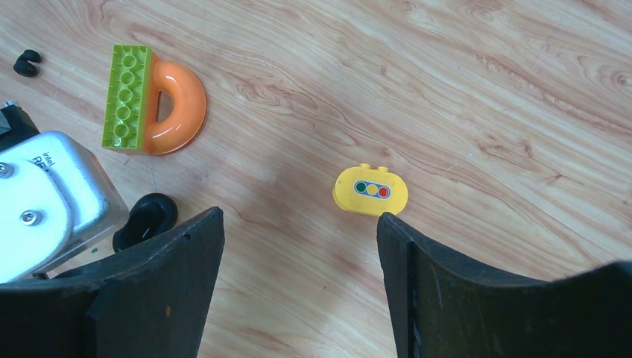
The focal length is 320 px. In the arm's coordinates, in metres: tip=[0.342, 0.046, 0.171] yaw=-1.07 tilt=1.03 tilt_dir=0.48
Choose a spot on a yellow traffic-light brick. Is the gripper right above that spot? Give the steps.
Yellow traffic-light brick: pixel (370, 190)
Where the gripper would land: (302, 222)
Gap right in the image: about 0.059 m
Gap up in the image: about 0.026 m
Image right, in the arm's axes = (cos(yaw), sin(yaw)) = (cos(-1.07), sin(-1.07)) = (0.480, -0.877)
Image up, in the arm's axes = (-sin(yaw), cos(yaw)) = (0.877, 0.480)
Move = gap right * image right + gap up * image up = 0.059 * (0.480, -0.877) + 0.026 * (0.877, 0.480) = (0.051, -0.039) m
Target = tip + move = (0.342, 0.046) + (0.051, -0.039) = (0.393, 0.007) m
Length of the move = sqrt(0.051^2 + (-0.039)^2) = 0.064 m
Lined up (within 0.02 m)? 0.064 >= 0.02, so no
